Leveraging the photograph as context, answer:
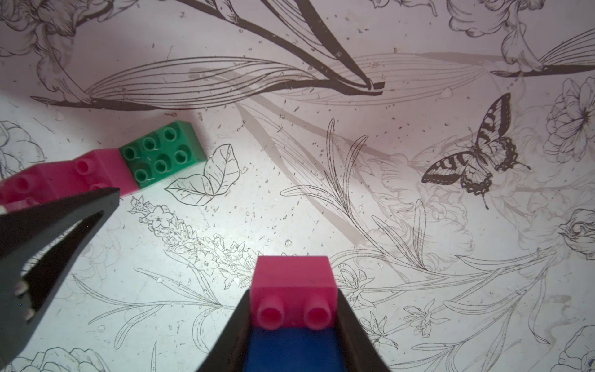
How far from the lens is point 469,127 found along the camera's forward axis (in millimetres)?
173

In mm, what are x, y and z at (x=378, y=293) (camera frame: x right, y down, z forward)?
(81, 98, 197)

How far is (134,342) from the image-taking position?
200 mm

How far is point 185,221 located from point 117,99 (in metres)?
0.104

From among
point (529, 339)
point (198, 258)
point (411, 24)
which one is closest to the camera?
point (411, 24)

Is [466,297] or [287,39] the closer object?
[287,39]

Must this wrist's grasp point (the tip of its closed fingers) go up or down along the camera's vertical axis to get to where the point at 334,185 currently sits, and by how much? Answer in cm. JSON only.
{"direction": "up", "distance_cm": 4.8}

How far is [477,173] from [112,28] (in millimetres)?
311

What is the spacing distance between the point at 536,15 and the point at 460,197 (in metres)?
0.139

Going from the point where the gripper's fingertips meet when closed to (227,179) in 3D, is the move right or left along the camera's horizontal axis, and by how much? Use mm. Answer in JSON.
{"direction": "left", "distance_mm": 55}

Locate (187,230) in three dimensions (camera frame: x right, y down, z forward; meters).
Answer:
(-0.091, 0.040, 0.183)

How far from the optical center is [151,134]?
14.9cm

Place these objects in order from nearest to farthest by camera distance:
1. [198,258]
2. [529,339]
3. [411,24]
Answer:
[411,24]
[198,258]
[529,339]

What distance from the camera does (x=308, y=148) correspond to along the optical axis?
0.569ft

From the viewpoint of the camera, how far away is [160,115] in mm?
167

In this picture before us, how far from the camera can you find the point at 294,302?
7.1 cm

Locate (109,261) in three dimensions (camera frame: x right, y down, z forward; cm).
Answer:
(-16.3, 6.6, 18.6)

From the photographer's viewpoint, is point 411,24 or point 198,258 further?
point 198,258

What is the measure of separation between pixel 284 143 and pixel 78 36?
0.171 metres

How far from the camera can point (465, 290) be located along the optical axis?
0.649 ft

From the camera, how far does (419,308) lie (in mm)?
200

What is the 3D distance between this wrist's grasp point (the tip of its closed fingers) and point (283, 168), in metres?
0.101

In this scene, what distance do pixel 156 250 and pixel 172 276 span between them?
27mm

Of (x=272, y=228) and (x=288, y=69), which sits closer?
(x=288, y=69)

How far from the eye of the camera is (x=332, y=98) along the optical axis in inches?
6.58

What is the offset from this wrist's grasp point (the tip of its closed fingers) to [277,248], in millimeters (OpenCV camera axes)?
(-14, 5, 92)

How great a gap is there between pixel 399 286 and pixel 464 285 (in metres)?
0.061
